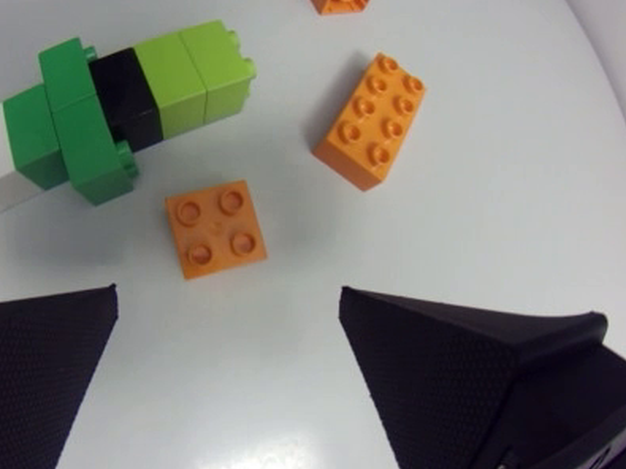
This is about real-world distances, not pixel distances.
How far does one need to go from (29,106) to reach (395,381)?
0.150 m

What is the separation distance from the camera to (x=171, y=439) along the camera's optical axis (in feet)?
0.419

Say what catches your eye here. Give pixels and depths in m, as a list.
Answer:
- loose orange square brick (217,230): 0.126 m

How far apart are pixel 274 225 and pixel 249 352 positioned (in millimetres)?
55

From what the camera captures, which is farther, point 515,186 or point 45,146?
point 515,186

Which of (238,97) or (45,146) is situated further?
(238,97)

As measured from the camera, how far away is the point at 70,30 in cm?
13.0

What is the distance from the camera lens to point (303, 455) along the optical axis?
146mm

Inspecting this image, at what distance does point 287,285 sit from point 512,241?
0.148 meters

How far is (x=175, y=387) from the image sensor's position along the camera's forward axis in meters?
0.131

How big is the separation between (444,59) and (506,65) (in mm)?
74

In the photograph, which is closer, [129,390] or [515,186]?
[129,390]

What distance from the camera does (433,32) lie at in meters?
0.207

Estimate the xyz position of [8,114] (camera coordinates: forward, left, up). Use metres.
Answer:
(0.092, 0.110, 0.043)

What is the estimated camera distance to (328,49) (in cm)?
17.6

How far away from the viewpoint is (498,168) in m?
0.207

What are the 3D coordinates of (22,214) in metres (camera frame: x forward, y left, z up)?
(0.116, 0.121, 0.006)

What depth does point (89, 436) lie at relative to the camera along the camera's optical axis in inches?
4.54
